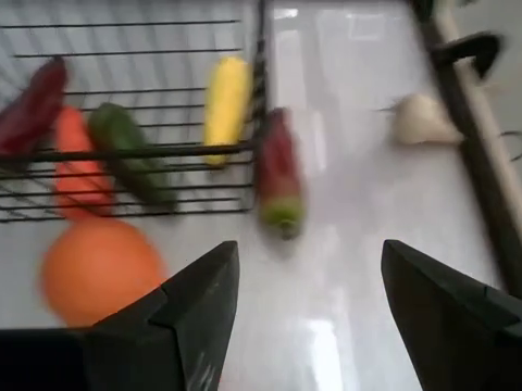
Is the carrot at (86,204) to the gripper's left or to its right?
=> Left.
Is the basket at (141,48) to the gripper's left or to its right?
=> Left.
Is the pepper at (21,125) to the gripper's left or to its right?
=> Left.
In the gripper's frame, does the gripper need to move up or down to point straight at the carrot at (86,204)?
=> You'd move down.
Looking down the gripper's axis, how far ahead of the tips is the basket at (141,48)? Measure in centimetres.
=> 35.4 centimetres forward.
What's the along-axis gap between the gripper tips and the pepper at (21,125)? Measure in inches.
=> I'd say 8.2 inches.
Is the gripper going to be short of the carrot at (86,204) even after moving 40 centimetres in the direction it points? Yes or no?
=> no
